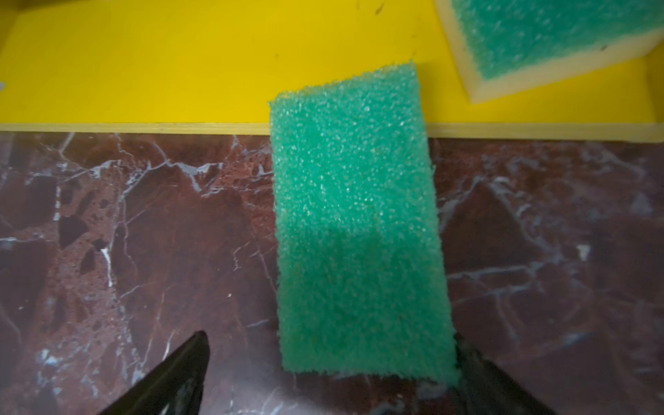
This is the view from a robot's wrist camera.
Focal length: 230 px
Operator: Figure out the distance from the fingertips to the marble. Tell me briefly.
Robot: 13.9 cm, roughly.
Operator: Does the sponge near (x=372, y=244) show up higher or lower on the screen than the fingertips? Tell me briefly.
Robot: In the picture, the sponge near (x=372, y=244) appears higher than the fingertips.
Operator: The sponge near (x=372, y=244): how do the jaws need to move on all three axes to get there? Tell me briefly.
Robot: Estimate: 1.8 cm to the right, 3.6 cm up and 1.3 cm forward.
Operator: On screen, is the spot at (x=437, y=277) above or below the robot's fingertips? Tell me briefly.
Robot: In the camera image, the spot at (x=437, y=277) is above the robot's fingertips.
